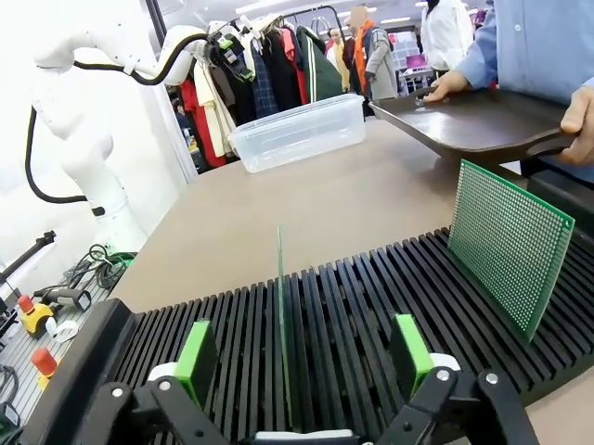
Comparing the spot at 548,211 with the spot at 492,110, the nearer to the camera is the spot at 548,211.
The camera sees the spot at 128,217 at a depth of 0.864 meters.
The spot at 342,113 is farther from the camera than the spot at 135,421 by 0.614 meters.
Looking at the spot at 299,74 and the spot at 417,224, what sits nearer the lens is the spot at 417,224.
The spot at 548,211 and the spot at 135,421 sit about 0.204 meters from each other.
